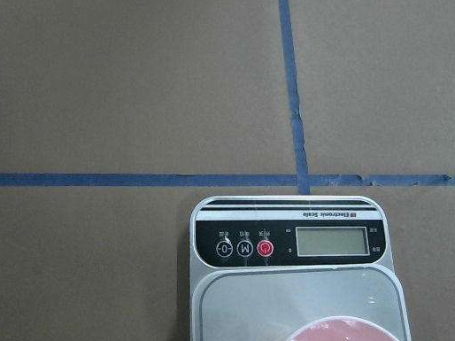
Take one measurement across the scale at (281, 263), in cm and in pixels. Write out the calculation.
True size ≈ 14.3 cm
Edges: (191, 294), (402, 294)
Size in the image = 402 - 191 = 211 px
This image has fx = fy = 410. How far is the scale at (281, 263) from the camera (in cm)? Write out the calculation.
Distance from the camera = focal length * true size / size in the image = 410 * 14.3 / 211 = 27.8 cm
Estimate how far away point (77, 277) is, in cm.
29.1
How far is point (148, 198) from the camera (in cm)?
31.5
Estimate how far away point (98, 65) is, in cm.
34.2
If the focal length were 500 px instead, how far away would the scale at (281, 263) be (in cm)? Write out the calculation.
Distance from the camera = focal length * true size / size in the image = 500 * 14.3 / 211 = 33.9 cm
